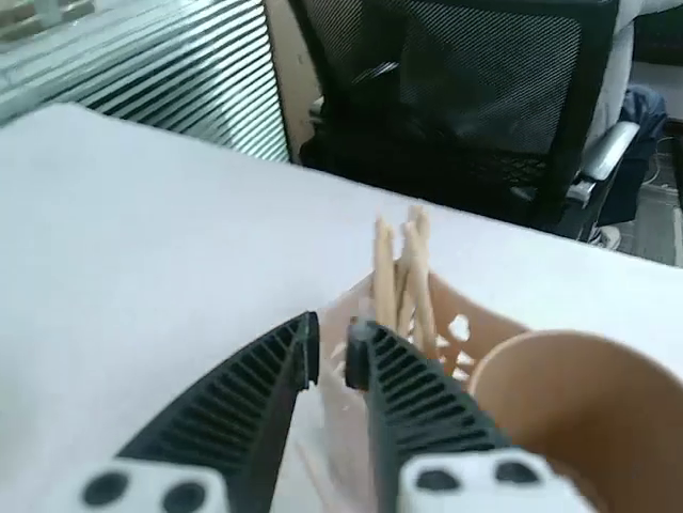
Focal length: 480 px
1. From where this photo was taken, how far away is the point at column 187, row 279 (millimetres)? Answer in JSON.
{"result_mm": 462}
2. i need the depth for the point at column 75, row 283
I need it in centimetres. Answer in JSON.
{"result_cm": 46.5}
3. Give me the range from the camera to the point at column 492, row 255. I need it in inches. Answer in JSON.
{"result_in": 18.2}
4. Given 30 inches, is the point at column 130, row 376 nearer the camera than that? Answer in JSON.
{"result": true}
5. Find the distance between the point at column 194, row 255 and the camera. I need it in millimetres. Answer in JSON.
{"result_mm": 484}
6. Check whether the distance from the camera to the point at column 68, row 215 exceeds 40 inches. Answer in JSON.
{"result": false}
